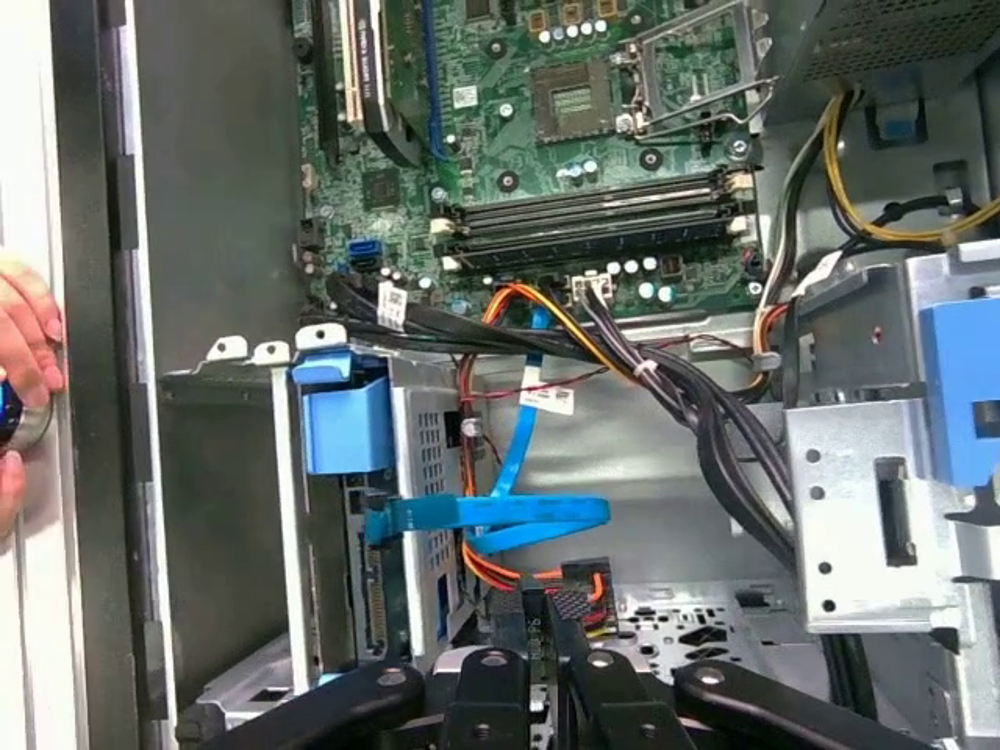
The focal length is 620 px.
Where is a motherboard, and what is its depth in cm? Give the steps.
Position in the image: (560, 147)
Endpoints: (303, 159), (753, 159)
Size in pixels = 753 − 303 = 450 px
Actual size ≈ 24.5 cm
Depth = focal length × actual size / size in pixels = 620 × 24.5 / 450 = 33.8 cm
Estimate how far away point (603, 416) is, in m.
0.335
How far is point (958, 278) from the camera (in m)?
0.159
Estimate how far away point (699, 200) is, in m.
0.303
